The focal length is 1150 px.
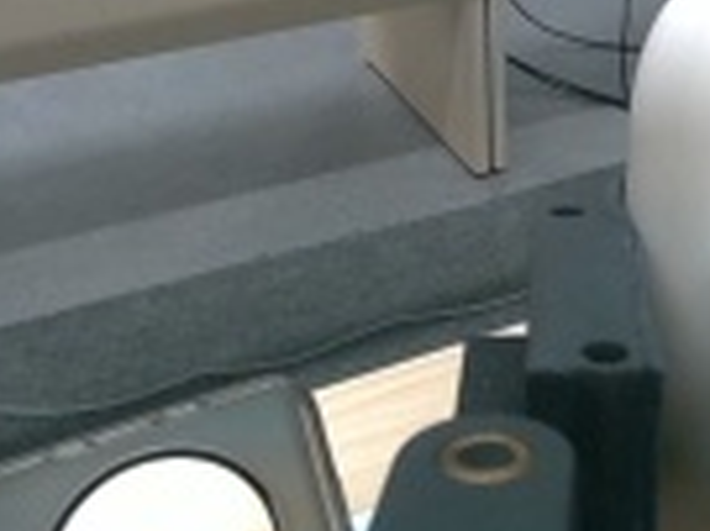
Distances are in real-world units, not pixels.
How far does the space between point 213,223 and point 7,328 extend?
34.4cm

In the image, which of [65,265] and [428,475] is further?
[65,265]

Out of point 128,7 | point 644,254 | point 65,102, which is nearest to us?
point 644,254

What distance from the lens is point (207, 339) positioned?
164.7 centimetres

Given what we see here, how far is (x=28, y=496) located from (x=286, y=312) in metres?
1.418

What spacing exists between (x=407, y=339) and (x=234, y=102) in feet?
2.748

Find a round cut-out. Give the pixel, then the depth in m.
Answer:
(160, 528), 0.477 m

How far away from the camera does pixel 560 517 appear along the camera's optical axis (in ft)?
0.213

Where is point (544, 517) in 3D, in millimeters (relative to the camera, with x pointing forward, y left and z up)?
(65, -11, -14)

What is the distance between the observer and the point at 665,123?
0.327 feet

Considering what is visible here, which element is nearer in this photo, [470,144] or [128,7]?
[128,7]

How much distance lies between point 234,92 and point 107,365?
827 mm

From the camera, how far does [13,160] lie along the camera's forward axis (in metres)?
2.154

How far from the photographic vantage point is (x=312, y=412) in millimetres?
274

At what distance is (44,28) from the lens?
1.602 metres

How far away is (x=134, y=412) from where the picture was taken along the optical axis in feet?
5.066

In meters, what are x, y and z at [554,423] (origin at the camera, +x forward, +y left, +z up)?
(0.079, -0.014, -0.011)

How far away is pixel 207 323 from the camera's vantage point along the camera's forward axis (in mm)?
1677
